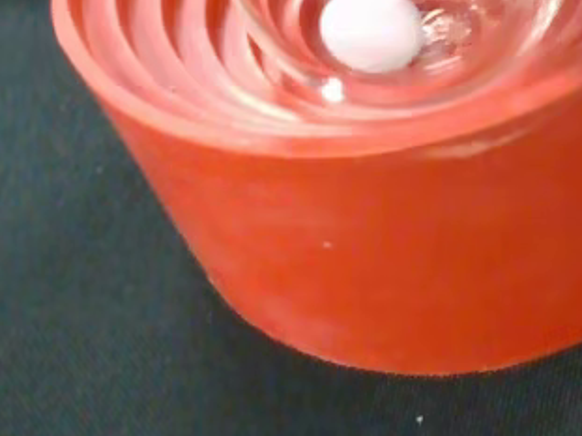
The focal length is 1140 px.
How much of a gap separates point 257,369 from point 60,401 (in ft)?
0.10

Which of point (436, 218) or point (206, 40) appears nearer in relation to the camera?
point (436, 218)

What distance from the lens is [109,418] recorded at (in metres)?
0.17

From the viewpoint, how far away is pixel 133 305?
7.18 inches

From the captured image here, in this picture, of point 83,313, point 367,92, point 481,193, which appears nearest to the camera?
point 481,193

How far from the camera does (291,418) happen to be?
6.41 inches

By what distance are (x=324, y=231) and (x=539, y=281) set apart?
2.9cm

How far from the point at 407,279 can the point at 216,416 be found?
40 mm

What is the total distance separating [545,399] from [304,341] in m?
0.04

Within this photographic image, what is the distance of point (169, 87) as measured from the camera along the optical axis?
15.0 centimetres

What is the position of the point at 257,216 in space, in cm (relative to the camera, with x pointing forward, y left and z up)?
(14.0, 0.4, 0.0)

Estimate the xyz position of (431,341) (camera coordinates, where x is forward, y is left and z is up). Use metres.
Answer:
(0.153, -0.019, -0.017)

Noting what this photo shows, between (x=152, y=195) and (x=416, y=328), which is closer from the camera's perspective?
(x=416, y=328)

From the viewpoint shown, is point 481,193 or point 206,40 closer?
point 481,193

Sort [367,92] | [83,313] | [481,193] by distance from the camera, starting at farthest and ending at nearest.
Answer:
[83,313]
[367,92]
[481,193]

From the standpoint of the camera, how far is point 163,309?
18.0 centimetres

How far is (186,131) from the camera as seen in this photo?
133 mm

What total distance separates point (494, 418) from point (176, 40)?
0.225 feet

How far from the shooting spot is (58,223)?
0.649 feet

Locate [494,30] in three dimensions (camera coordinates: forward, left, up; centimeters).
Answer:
(14.7, -2.6, 2.4)

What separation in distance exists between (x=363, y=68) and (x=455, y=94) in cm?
1.3

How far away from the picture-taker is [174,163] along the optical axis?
14.1 cm

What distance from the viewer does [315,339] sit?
16.3 centimetres
